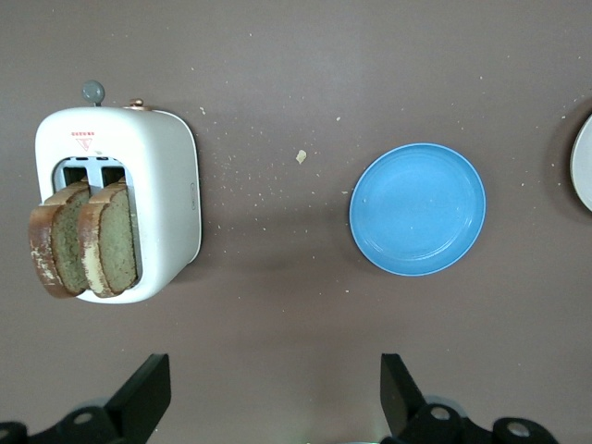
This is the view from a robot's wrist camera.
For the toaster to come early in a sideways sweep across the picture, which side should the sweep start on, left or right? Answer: left
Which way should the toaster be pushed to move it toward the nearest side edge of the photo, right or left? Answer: left
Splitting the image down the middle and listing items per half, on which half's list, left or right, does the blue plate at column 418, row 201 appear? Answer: right
